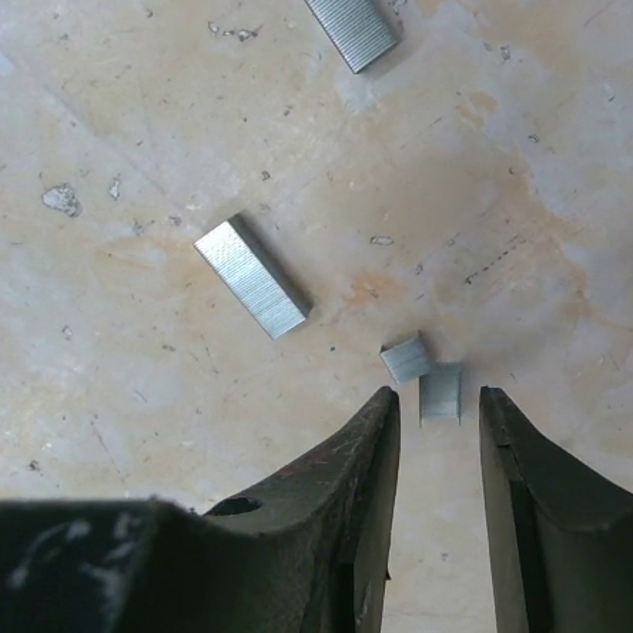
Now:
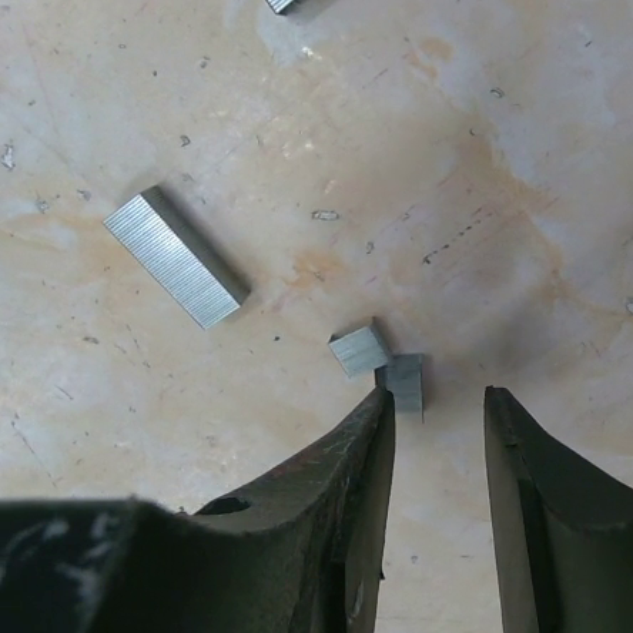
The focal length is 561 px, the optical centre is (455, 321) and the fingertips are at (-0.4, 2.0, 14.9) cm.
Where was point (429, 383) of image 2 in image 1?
[465, 390]
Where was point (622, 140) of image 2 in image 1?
out of view
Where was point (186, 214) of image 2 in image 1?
[261, 238]
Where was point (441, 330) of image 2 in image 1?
[478, 342]
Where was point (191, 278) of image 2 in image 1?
[264, 294]
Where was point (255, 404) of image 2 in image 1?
[309, 408]
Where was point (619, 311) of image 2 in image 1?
out of view
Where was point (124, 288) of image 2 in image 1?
[202, 302]
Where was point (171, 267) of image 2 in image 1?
[248, 284]
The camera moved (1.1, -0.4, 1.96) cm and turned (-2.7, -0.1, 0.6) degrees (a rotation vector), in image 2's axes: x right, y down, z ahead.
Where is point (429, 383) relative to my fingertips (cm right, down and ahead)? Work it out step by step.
Match in image 1: (465, 390)
Lens distortion: small
With the camera's turn undone = (465, 390) rotated by (2.7, 0.1, -0.6) degrees = (467, 363)
Disparity in x = 467 - 429 = 38 px
Pixels from centre = 467 - 455 = 12 px
Depth = (focal length * move right - pixels from centre * move ahead) / disparity = (561 * 1.1 - 12 * 1.96) / 38 = (617.1 - 23.52) / 38 = 593.58 / 38 = 15.6 cm
Right of the camera = (x - centre x) * depth / focal length = (429 - 455) * 15.6 / 561 = -0.7 cm
Down from the camera = (y - centre y) * depth / focal length = (383 - 321) * 15.6 / 561 = 1.7 cm
Offset = (right, down, depth) - fingertips = (-0.7, 1.7, 15.6) - (-0.4, 2.0, 14.9) = (-0.3, -0.3, 0.7) cm
Would the fingertips close on that exact spot? maybe
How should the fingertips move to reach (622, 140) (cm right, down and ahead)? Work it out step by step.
Match in image 1: out of view, so can't triangulate
Depth ~ 13.2 cm
Right of the camera = (x - centre x) * depth / focal length = (622 - 455) * 13.2 / 561 = 3.9 cm
Down from the camera = (y - centre y) * depth / focal length = (140 - 321) * 13.2 / 561 = -4.3 cm
Offset = (right, down, depth) - fingertips = (3.9, -4.3, 13.2) - (-0.4, 2.0, 14.9) = (4.3, -6.3, -1.7) cm
Would the fingertips close on that exact spot? no
